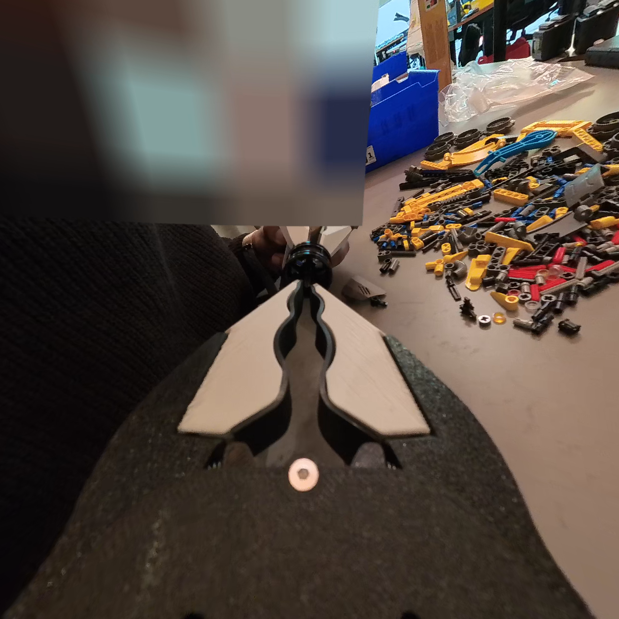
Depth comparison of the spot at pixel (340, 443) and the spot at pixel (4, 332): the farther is the spot at pixel (4, 332).
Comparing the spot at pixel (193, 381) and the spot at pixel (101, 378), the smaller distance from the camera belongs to the spot at pixel (193, 381).
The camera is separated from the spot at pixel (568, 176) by 252 millimeters.
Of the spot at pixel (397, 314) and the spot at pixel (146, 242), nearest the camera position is the spot at pixel (146, 242).
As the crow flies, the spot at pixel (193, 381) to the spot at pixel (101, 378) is 101 millimeters.
